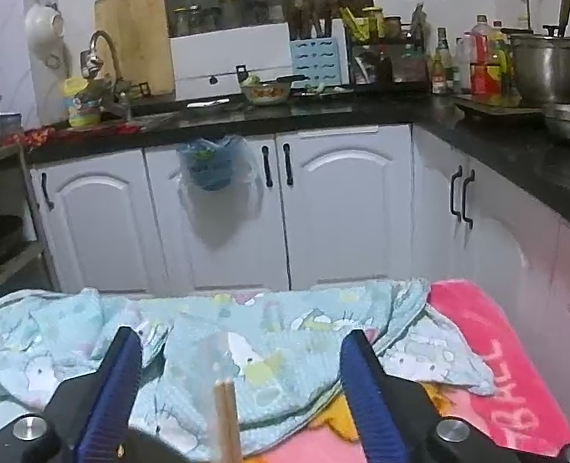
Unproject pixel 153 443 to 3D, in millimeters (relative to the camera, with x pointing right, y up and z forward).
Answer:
(-70, -117, 224)

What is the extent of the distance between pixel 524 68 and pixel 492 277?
512mm

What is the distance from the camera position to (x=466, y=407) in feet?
1.357

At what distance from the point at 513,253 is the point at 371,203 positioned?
27.69 inches

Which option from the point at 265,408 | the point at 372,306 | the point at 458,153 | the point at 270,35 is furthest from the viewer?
the point at 270,35

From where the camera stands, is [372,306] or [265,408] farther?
[372,306]

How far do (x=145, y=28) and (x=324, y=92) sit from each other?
0.783 m

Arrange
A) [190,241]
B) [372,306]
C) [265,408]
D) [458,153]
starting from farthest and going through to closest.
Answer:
[190,241] > [458,153] > [372,306] > [265,408]

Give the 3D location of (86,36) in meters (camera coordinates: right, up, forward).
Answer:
(-0.844, 0.854, 1.726)

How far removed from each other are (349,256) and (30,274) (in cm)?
109.1

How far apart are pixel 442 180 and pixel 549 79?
376mm

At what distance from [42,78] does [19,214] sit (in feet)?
1.972

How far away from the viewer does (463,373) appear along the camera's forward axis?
1.496ft

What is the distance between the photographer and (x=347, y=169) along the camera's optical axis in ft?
4.438

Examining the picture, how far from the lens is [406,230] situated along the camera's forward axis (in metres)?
1.411

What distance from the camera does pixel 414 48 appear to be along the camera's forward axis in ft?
5.342

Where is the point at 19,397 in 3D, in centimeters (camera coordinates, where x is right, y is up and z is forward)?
(-29.9, -19.3, 43.4)

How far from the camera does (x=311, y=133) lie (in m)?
1.323

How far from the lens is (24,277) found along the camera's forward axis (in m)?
1.394

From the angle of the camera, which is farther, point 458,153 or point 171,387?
point 458,153

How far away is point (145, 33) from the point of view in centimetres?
170.4

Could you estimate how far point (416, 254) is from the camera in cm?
141.6

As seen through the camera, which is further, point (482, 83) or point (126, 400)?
point (482, 83)
